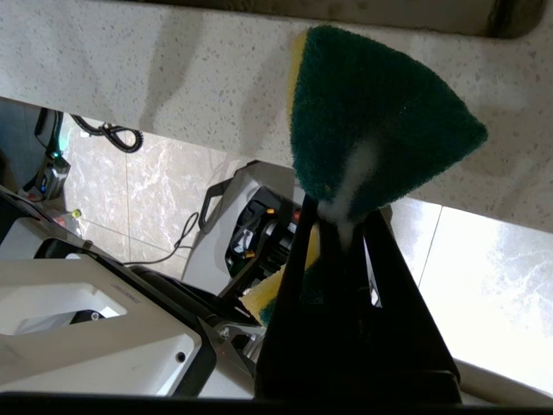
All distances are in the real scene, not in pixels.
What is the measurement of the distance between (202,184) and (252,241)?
1.380ft

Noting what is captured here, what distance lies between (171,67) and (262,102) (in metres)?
0.083

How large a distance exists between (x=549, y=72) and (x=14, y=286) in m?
0.425

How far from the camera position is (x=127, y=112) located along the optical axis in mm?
328

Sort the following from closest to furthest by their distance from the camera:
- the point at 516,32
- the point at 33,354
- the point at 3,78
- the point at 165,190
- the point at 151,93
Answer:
the point at 516,32 → the point at 33,354 → the point at 151,93 → the point at 3,78 → the point at 165,190

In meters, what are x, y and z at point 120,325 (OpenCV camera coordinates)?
(-0.148, 0.112, 0.361)

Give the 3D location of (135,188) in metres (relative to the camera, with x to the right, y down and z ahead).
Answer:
(-0.581, -0.079, 1.567)

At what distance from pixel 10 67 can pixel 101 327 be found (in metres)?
0.267

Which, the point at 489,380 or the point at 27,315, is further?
the point at 489,380

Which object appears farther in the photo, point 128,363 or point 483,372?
point 483,372

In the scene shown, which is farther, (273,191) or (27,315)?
(273,191)

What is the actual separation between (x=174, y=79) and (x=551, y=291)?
1124mm

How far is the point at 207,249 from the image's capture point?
114.5 cm

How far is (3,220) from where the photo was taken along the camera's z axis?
49.0cm

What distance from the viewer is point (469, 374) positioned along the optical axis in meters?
1.103

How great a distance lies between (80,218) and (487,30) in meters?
1.855

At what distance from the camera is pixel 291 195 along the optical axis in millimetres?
1007

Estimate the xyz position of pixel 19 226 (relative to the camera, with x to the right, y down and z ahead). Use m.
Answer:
(-0.317, 0.024, 0.476)

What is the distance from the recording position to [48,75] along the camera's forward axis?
35.7 centimetres

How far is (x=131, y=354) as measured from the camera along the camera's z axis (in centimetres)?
33.7

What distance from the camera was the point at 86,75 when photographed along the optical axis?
1.103 ft

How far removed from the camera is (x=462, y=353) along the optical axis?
3.640 feet

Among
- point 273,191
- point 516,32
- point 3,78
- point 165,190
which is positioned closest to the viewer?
point 516,32
